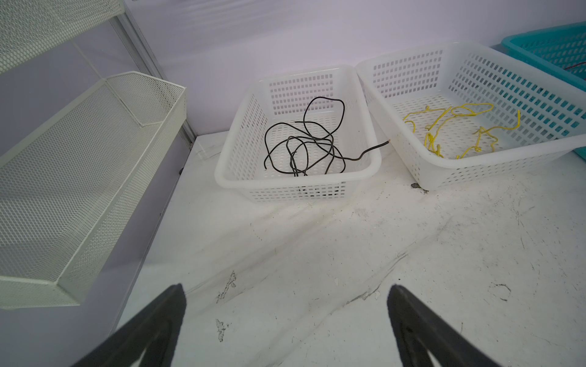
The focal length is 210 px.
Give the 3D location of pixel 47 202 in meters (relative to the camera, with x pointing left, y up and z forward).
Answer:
(0.310, -0.026, 0.266)

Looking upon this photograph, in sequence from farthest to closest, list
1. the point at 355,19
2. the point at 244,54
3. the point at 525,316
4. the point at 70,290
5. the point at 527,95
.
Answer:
1. the point at 244,54
2. the point at 355,19
3. the point at 527,95
4. the point at 525,316
5. the point at 70,290

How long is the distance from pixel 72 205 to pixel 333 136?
0.48m

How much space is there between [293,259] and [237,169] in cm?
18.3

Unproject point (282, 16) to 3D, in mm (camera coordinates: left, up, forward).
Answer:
(11, 335, 452)

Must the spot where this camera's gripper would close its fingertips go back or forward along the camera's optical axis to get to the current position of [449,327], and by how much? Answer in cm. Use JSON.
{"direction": "back", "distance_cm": 2.5}

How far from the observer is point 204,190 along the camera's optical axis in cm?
47.1

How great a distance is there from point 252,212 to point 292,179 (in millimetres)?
144

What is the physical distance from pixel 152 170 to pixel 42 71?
7.85 inches

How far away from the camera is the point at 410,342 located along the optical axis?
0.268 feet

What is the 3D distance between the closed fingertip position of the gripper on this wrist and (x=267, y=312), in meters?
0.24

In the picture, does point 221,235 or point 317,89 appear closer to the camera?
point 221,235

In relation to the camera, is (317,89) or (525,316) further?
(317,89)

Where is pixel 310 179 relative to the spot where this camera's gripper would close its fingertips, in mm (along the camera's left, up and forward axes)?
(-34, 53, 204)

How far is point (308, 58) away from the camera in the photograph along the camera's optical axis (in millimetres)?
511

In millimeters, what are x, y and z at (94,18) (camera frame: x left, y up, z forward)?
(238, 186, 253)

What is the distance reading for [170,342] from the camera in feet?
0.28

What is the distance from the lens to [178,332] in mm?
91

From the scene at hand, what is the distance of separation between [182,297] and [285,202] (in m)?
0.32

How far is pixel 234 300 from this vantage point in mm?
314

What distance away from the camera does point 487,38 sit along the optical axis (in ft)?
1.57

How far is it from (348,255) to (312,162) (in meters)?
0.20

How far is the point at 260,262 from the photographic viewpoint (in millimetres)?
343

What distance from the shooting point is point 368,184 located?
0.40 meters

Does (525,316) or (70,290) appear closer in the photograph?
(70,290)

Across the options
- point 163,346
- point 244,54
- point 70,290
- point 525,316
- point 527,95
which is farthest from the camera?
point 244,54

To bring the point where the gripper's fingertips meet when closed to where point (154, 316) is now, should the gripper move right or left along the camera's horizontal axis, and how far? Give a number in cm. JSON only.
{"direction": "left", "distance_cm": 4.8}
